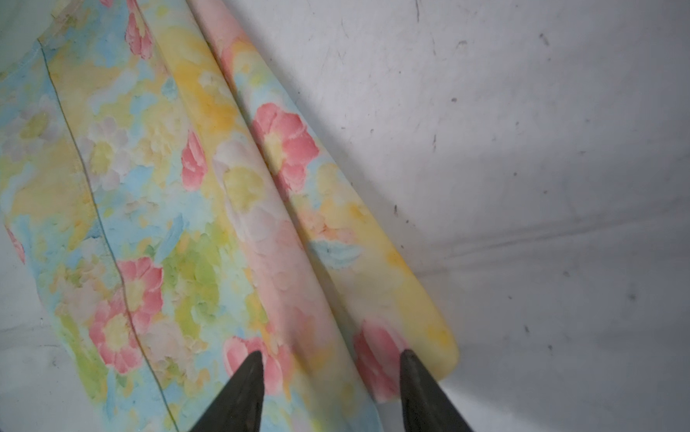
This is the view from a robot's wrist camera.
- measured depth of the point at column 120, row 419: 16.7 cm
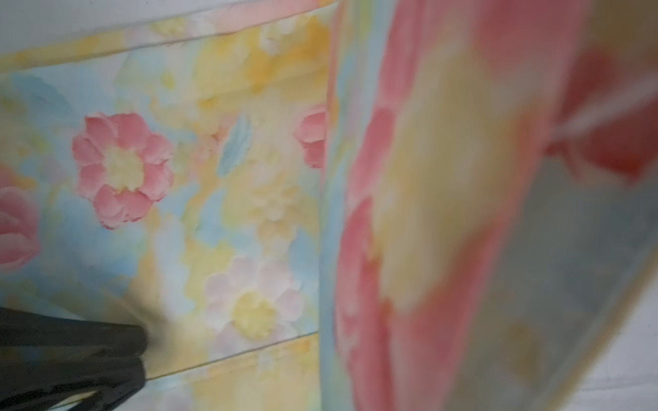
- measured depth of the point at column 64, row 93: 17.5 cm
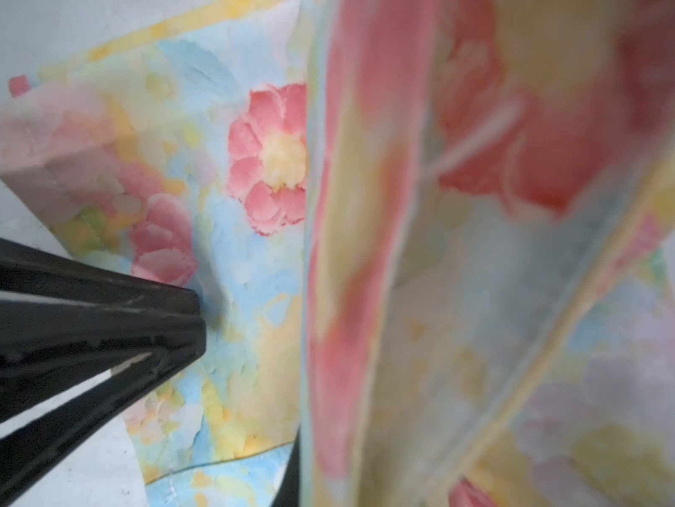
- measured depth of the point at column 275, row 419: 12.3 cm
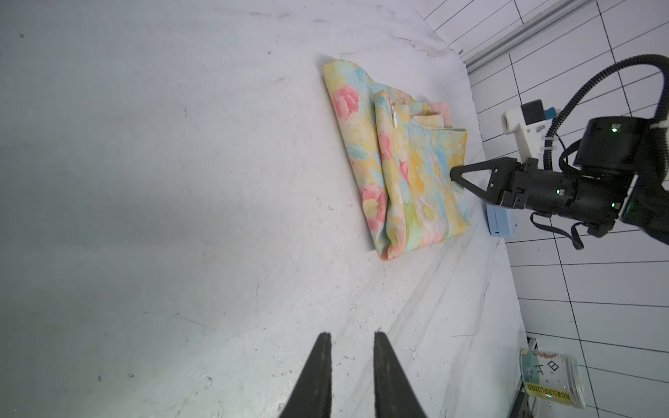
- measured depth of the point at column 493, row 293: 43.6 cm
